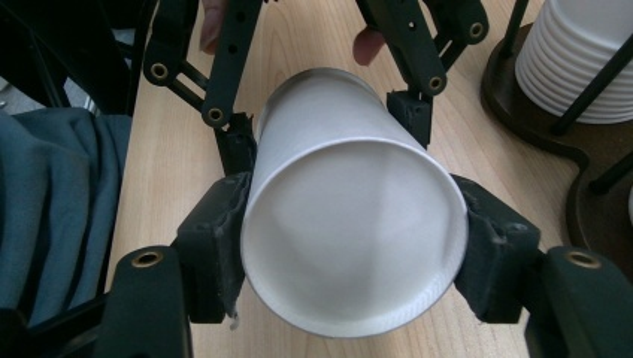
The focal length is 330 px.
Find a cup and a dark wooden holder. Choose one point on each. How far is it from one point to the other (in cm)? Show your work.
Cup: pixel (354, 228), depth ≈ 7.8 cm
Dark wooden holder: pixel (594, 145), depth ≈ 17.3 cm
Gap across the image ≈ 14.4 cm
Depth gap = 17.3 - 7.8 = 9.5 cm
Distance = √(gap across the image² + depth gap²) = √(14.4² + 9.5²) = 17.3 cm
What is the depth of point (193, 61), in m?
0.28
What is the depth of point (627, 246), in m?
0.15
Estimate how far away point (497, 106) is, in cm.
19.8
